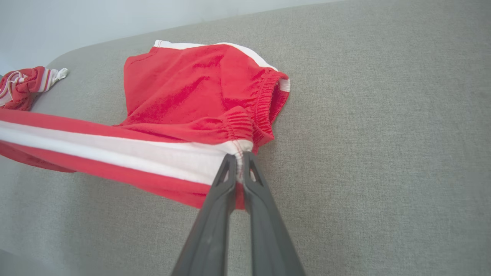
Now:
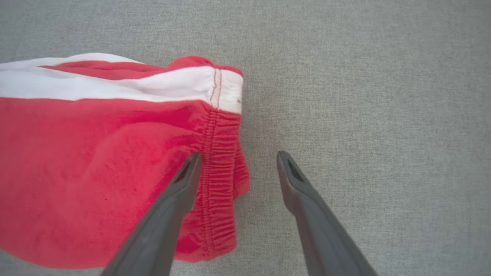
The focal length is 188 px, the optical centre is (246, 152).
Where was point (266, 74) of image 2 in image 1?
[289, 64]
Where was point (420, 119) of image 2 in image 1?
[398, 79]
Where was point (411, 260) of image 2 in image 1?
[415, 170]
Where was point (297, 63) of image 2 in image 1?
[308, 58]
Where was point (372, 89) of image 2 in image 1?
[359, 66]
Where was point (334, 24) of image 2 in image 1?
[331, 40]
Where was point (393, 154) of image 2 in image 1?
[381, 98]
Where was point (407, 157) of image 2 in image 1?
[392, 100]
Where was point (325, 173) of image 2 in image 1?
[332, 111]
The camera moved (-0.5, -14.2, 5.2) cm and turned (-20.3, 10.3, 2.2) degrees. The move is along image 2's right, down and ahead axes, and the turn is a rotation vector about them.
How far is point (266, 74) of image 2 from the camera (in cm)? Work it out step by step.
In image 1: (289, 64)
Lens distortion: small
Without the rotation = (289, 64) rotated by (20.3, -10.3, -2.2) degrees = (256, -36)
Parallax in y = -36 - 74 = -110 px
Pixels from centre = -36 - 152 = -188 px
Depth = (focal length · move down - pixels from centre · move ahead) / parallax = (188 · (-14.2) - (-188) · 5.2) / (-110) = (-2669.6 - (-977.6)) / (-110) = -1692 / (-110) = 15.4 cm
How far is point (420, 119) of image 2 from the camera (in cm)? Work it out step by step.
In image 1: (398, 79)
Lens distortion: too large to triangulate
Estimated depth ≈ 15.0 cm
